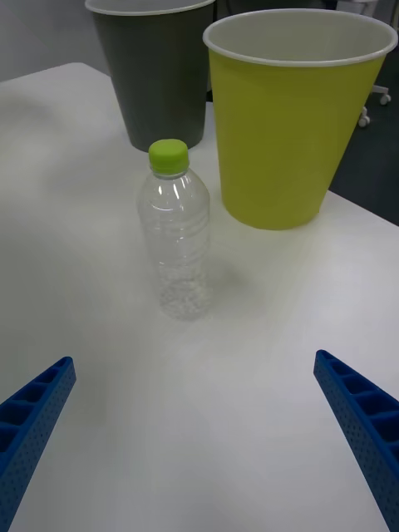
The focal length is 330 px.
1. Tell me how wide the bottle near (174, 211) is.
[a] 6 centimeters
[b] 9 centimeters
a
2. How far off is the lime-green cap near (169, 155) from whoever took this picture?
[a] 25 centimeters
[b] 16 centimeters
a
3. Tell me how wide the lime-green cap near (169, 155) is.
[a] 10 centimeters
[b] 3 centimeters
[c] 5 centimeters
b
